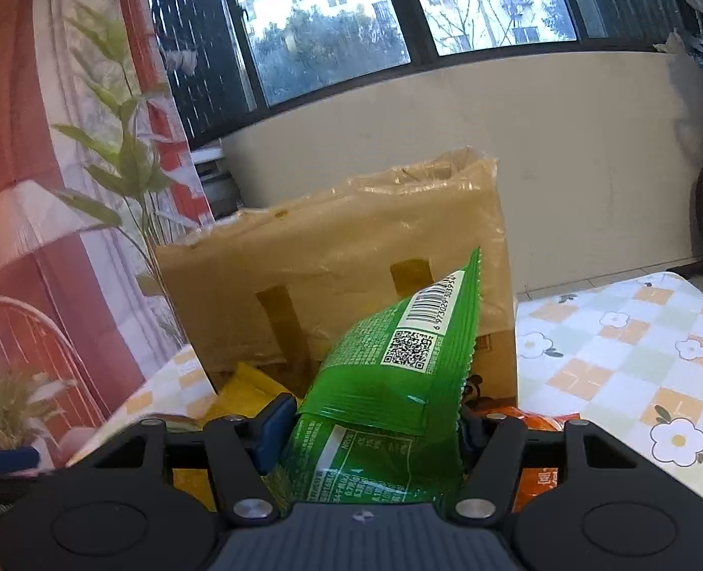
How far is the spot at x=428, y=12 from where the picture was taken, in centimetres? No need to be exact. 129 centimetres
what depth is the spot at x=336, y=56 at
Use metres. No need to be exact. 1.44 metres
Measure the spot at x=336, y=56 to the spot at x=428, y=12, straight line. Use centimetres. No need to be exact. 45 centimetres
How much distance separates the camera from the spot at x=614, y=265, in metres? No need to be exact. 1.39 metres
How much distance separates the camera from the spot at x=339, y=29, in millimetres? 1389 millimetres
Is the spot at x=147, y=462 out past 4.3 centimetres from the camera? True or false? True
